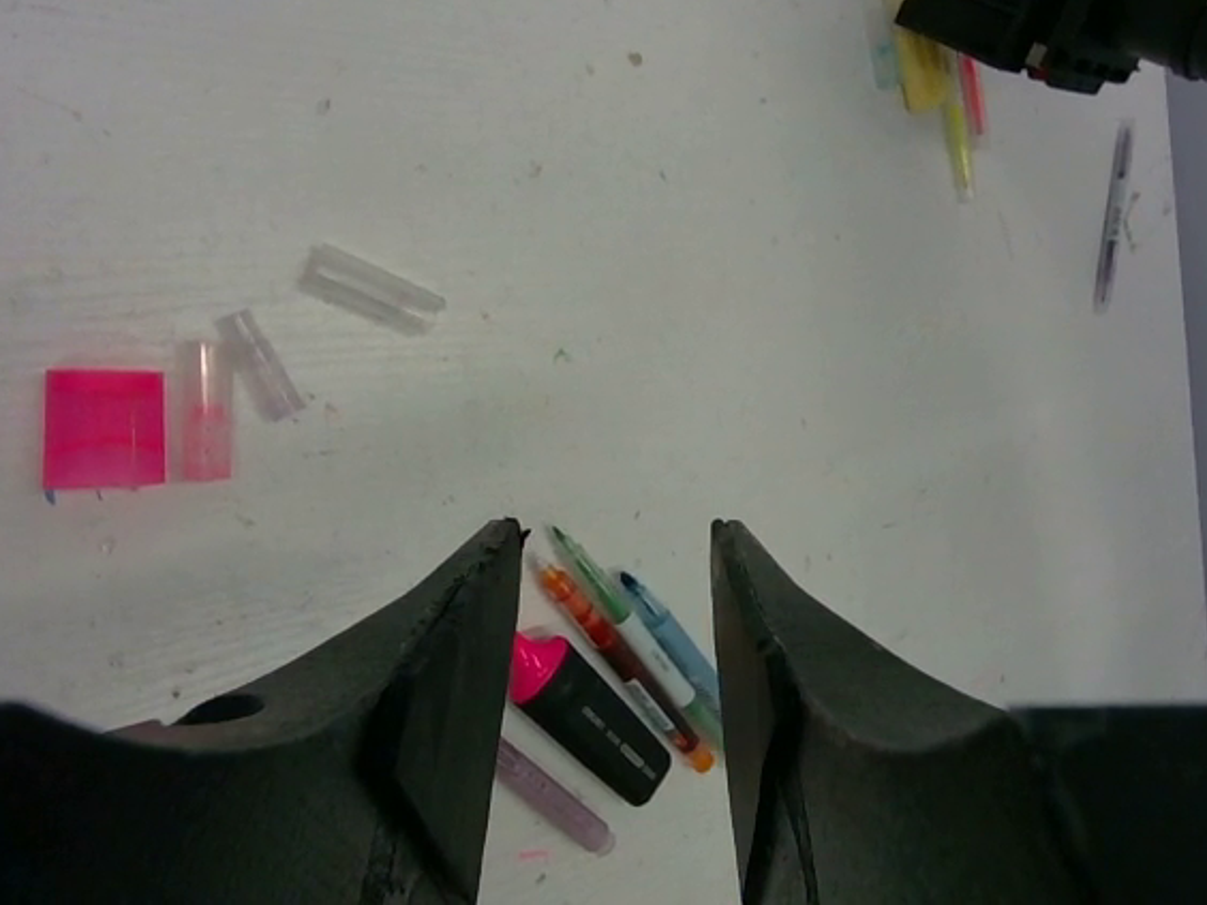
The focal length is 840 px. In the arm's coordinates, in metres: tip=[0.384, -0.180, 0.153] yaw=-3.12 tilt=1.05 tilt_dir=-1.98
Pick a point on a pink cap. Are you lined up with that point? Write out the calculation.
Pink cap: pixel (103, 428)
Where the gripper would land if it went straight down: (373, 497)
Error right in the image ≈ -0.074 m
Error up in the image ≈ 0.020 m
Image right, in the arm's axes = (cos(yaw), sin(yaw)) = (cos(-3.12), sin(-3.12)) = (-1.000, -0.022)
Image up, in the arm's axes = (-sin(yaw), cos(yaw)) = (0.022, -1.000)
Move = error right × image right + error up × image up = -0.074 × (-1.000, -0.022) + 0.020 × (0.022, -1.000) = (0.074, -0.018) m
Target = tip + move = (0.384, -0.180) + (0.074, -0.018) = (0.458, -0.198) m
Length of the move = √(0.074² + (-0.018)²) = 0.076 m
Lined up (within 0.02 m)? 0.076 ≥ 0.02, so no
